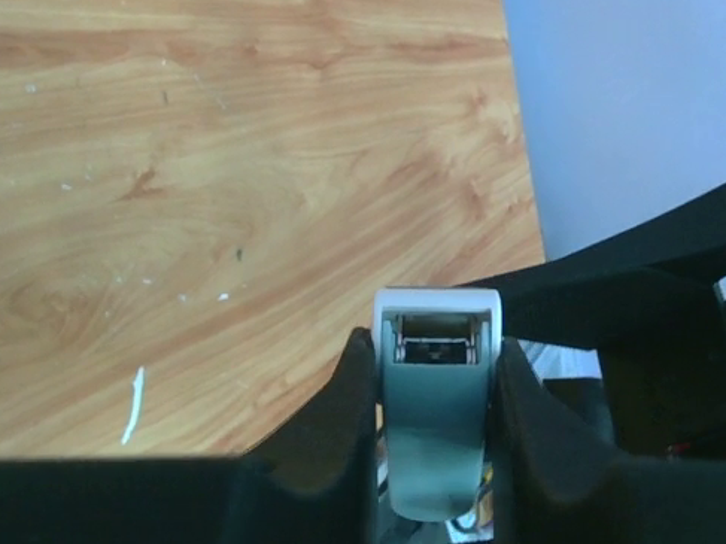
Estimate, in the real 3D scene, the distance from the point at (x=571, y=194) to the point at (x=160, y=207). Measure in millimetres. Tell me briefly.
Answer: Approximately 552 mm.
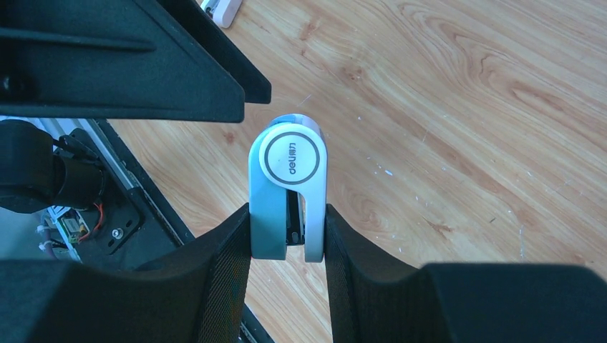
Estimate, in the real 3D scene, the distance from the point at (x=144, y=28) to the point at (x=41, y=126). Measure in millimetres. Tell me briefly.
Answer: Approximately 539 mm.
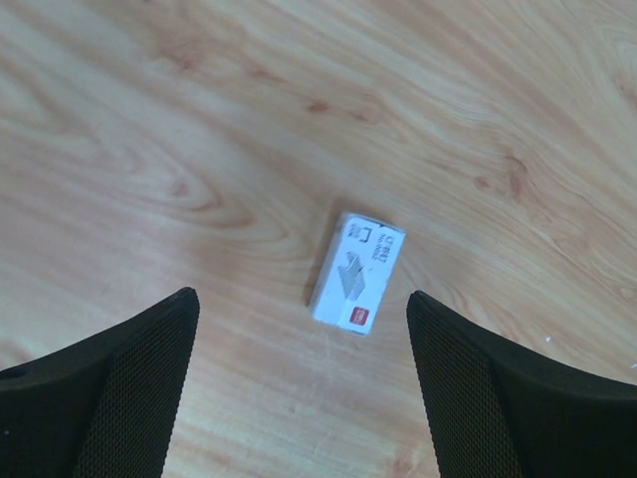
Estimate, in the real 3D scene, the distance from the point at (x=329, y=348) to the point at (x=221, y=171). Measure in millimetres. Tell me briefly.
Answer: Approximately 108 mm.
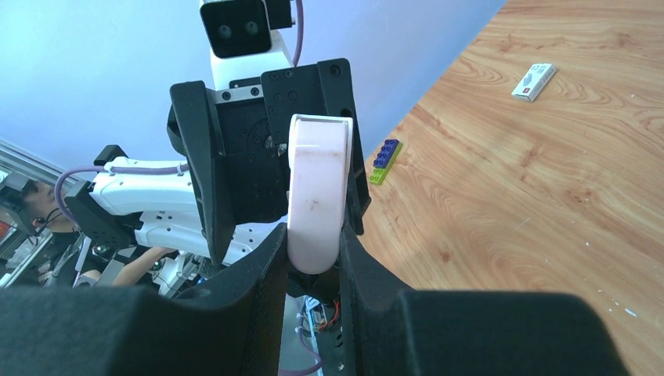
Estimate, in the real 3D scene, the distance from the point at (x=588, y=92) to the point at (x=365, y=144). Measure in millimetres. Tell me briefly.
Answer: Approximately 456 mm.
